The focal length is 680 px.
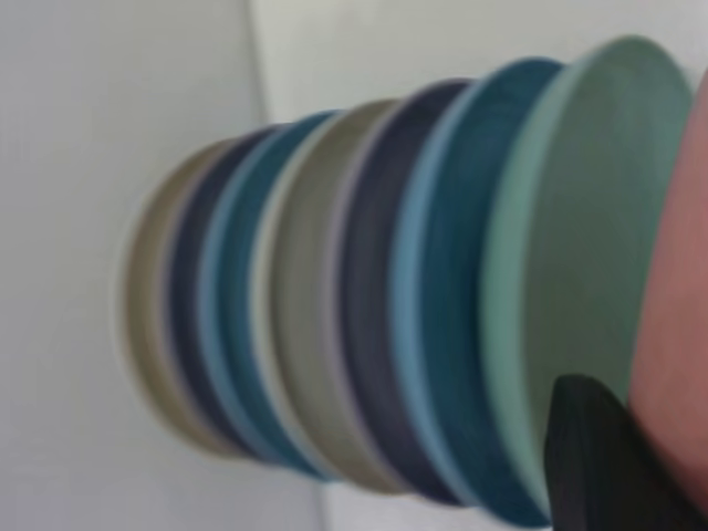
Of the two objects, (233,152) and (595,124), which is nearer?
(595,124)

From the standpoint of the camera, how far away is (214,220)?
0.939 feet

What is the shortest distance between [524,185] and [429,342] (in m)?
0.06

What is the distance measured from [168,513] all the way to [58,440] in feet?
0.33

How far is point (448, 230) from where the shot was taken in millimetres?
216

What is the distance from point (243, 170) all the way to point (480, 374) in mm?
138

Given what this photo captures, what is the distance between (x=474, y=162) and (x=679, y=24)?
187 mm

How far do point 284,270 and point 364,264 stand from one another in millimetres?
44

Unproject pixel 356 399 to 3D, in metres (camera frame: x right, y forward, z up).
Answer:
(-0.002, 0.240, -0.045)

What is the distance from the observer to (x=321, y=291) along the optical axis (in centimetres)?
23.9

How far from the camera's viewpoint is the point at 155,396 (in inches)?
13.16

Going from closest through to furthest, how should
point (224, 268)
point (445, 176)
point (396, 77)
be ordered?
1. point (445, 176)
2. point (224, 268)
3. point (396, 77)

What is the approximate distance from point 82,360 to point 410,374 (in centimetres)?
27.7

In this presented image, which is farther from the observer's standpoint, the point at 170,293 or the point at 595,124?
the point at 170,293

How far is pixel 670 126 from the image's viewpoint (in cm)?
26.4

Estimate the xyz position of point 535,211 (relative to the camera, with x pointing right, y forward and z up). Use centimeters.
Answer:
(5.1, 19.8, 1.8)

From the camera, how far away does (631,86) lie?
24.0cm

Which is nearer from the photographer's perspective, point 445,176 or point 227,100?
point 445,176

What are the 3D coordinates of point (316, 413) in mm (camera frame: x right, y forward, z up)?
(-18, 268, -55)

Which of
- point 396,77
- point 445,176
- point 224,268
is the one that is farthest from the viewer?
point 396,77

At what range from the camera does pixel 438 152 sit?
8.73 inches

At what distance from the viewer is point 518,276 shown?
7.66 inches

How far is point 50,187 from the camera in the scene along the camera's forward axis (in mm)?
408
